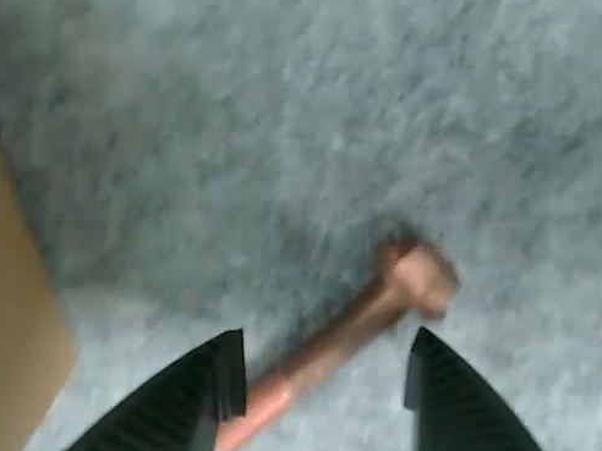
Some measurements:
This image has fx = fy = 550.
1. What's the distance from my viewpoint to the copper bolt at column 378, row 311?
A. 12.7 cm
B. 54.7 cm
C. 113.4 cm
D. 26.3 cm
A.
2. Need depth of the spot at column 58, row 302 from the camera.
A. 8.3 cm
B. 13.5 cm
B.
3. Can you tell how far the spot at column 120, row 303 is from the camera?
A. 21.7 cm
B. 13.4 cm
B.
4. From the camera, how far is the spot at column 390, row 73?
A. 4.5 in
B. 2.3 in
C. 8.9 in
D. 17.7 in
A.
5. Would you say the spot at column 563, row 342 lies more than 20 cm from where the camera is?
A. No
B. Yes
A.
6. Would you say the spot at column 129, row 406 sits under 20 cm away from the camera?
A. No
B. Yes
B.
